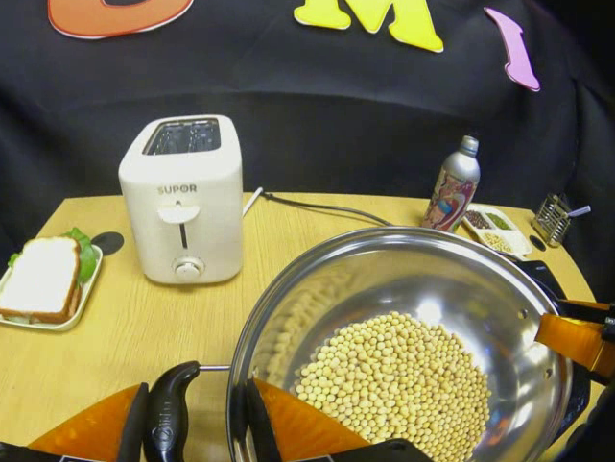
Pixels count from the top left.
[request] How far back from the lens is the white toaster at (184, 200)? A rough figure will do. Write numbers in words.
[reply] Twenty-five centimetres.
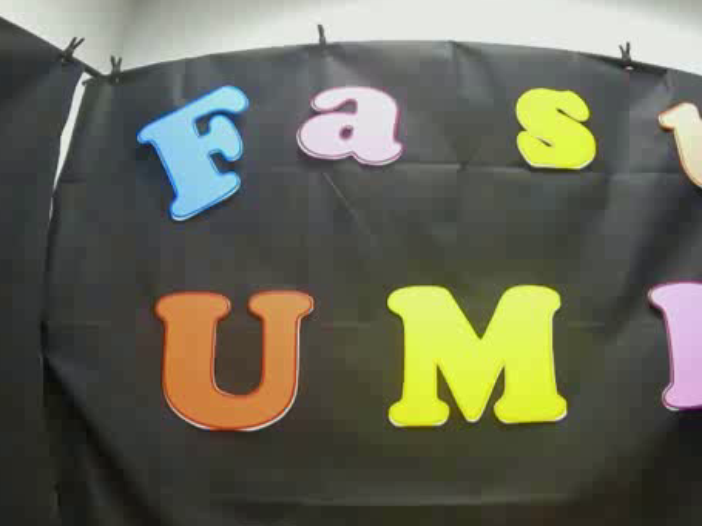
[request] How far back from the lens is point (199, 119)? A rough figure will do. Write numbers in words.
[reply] One hundred sixteen centimetres.
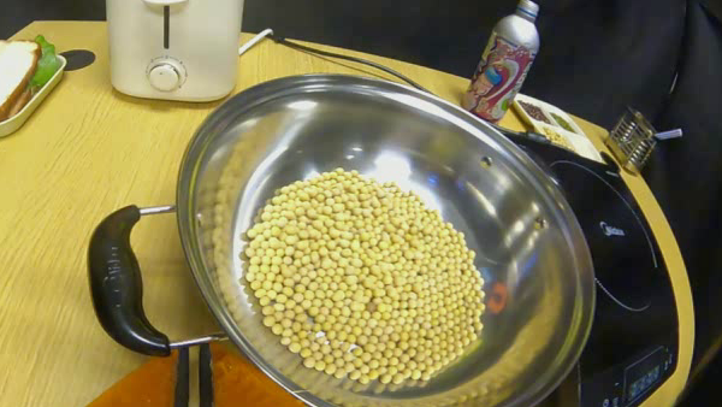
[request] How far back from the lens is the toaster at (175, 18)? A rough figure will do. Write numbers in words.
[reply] Twenty-four centimetres.
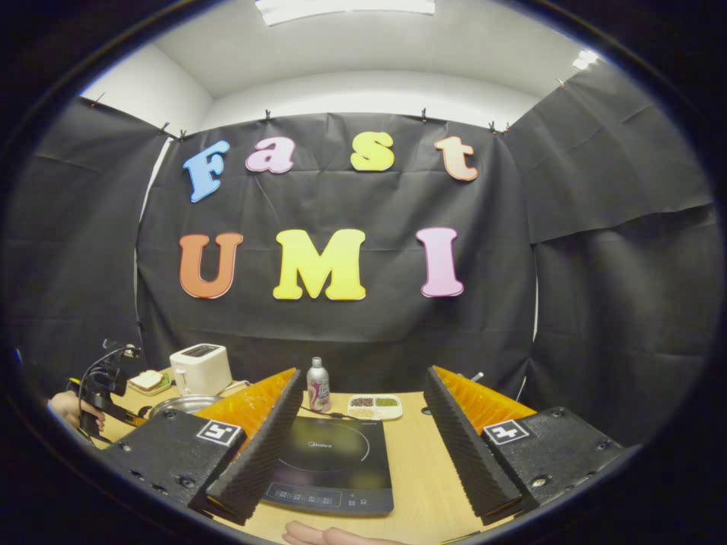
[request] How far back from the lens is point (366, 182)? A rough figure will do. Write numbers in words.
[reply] One hundred one centimetres.
